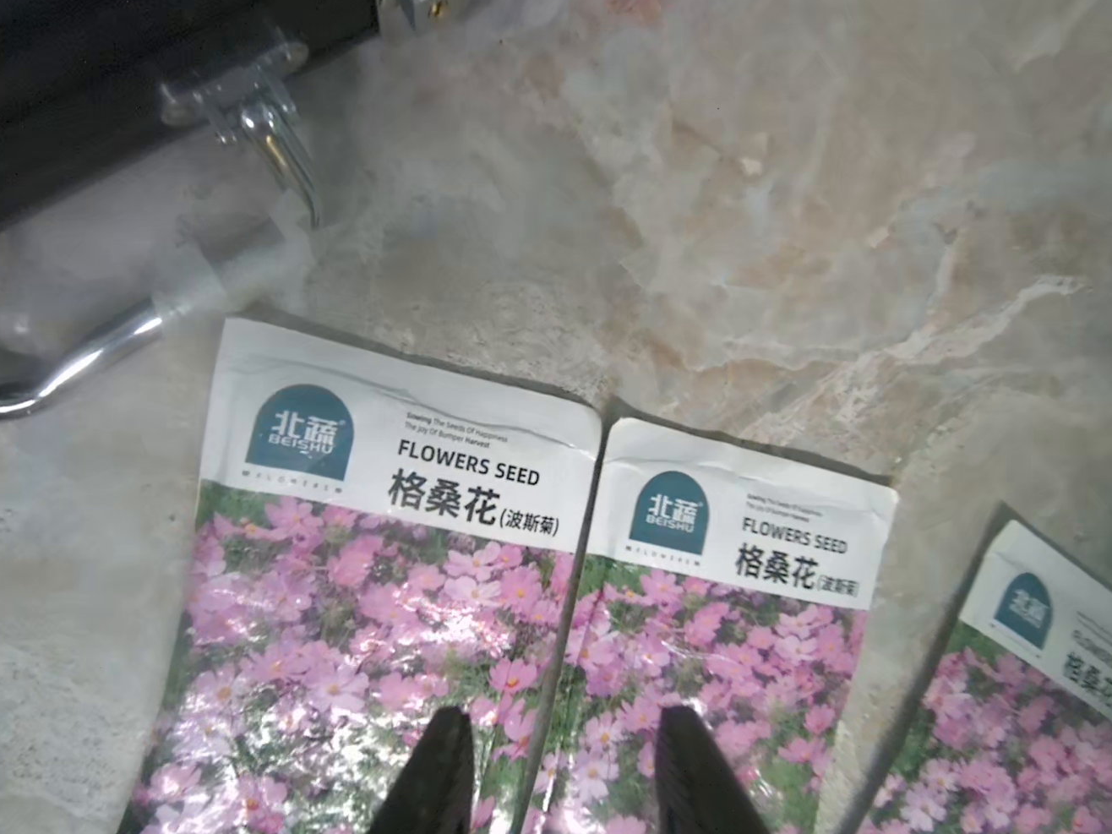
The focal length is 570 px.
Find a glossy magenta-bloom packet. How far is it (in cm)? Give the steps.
Position in the image: (389, 515)
Edge pixels: (185, 613), (542, 693)
Apparent size = sqrt((542 - 185)^2 + (693 - 613)^2) = 366 px
Real size ≈ 10.8 cm
Depth = focal length * real size / apparent size = 570 * 10.8 / 366 = 16.8 cm
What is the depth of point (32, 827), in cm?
15.7
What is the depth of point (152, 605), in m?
0.159
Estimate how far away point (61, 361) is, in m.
0.147
